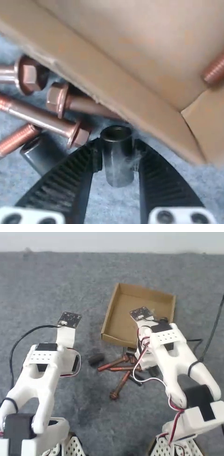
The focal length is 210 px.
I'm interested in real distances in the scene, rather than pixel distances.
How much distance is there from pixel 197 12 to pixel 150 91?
0.045 m

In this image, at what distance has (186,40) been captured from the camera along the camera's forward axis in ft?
0.352

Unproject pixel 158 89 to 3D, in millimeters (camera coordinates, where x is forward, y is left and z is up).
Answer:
(116, -26, 12)

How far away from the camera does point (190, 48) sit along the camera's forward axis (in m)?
0.109

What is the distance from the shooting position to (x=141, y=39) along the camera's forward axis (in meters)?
0.108

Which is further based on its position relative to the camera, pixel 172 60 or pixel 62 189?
pixel 172 60

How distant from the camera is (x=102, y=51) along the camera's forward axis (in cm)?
11.0

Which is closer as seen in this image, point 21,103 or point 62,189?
point 62,189

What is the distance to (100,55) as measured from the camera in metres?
0.105

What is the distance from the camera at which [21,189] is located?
0.155 meters

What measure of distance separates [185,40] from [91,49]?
0.049m

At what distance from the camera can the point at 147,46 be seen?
109mm

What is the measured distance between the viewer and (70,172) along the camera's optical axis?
3.82 inches

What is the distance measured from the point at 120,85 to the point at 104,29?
0.033m

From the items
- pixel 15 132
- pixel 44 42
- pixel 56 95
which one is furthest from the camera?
pixel 15 132

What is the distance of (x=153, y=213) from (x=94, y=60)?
0.066 m

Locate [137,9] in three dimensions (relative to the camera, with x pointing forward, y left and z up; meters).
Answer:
(0.103, -0.012, 0.050)

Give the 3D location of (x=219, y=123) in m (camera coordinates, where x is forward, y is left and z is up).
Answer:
(0.093, -0.049, -0.005)

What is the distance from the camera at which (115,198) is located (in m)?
0.154

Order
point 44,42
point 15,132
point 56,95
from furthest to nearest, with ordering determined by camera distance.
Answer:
point 15,132 → point 56,95 → point 44,42

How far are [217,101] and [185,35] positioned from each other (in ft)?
0.122

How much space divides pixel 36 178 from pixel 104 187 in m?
0.047
